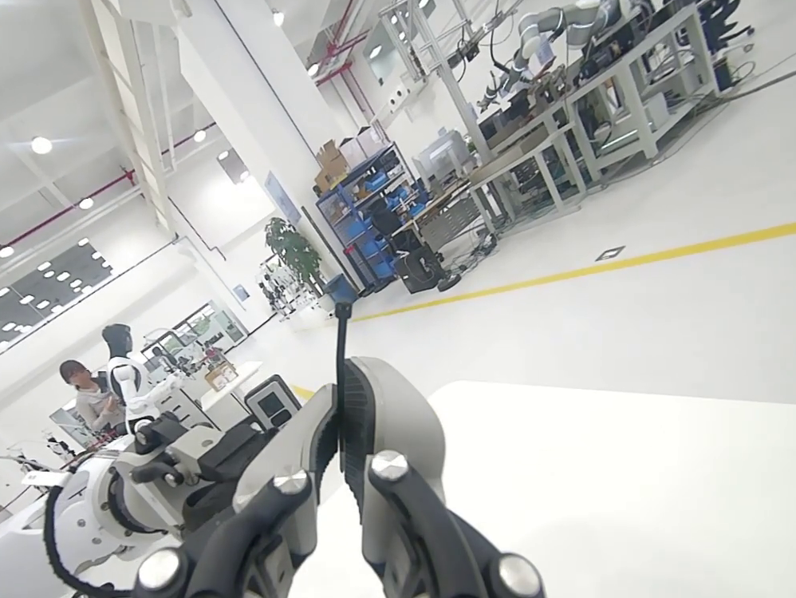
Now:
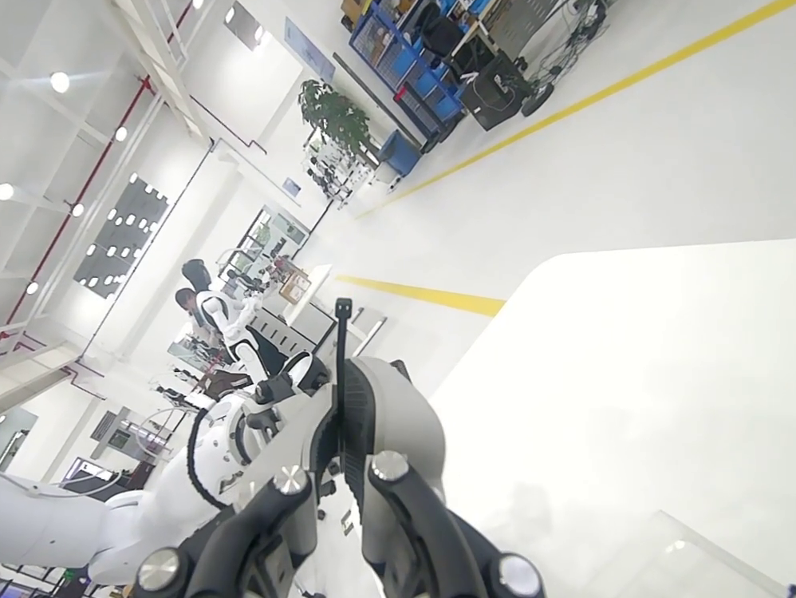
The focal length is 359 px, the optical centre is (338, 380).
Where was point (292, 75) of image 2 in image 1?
[264, 211]
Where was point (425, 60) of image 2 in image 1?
[371, 233]
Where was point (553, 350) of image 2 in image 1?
[451, 456]
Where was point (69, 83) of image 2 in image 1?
[52, 146]
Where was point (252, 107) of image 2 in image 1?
[222, 222]
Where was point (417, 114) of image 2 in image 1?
[360, 267]
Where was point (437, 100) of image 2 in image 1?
[376, 263]
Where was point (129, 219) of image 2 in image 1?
[62, 276]
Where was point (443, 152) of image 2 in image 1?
[376, 299]
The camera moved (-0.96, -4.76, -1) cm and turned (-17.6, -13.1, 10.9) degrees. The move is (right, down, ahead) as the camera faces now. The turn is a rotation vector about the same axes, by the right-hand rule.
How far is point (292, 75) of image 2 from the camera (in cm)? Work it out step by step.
Same point in image 1: (264, 211)
Lens distortion: small
Without the rotation = (264, 211) rotated by (17.6, 13.1, -10.9) degrees = (293, 72)
Parallax in y = 72 - 75 = -3 px, too small to triangulate
Estimated depth ≈ 564.3 cm
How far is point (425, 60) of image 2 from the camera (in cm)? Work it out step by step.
Same point in image 1: (371, 233)
Lens distortion: small
Without the rotation = (371, 233) rotated by (17.6, 13.1, -10.9) degrees = (425, 55)
Parallax in y = 55 - 60 = -5 px, too small to triangulate
Estimated depth ≈ 389.7 cm
